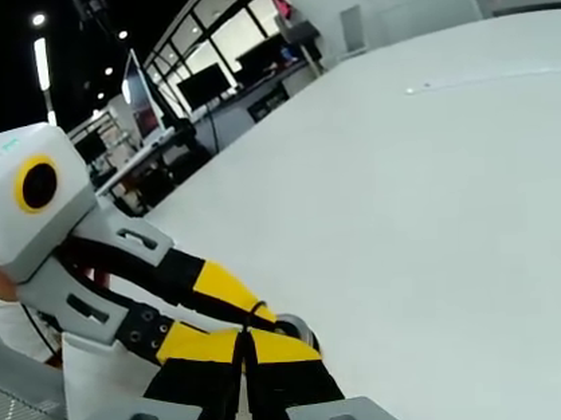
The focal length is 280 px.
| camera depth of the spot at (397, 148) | 10.7 in |
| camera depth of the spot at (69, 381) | 7.6 in |
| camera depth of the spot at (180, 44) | 150.7 in |
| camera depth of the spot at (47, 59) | 78.6 in |
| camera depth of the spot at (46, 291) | 4.1 in |
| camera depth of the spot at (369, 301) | 5.9 in |
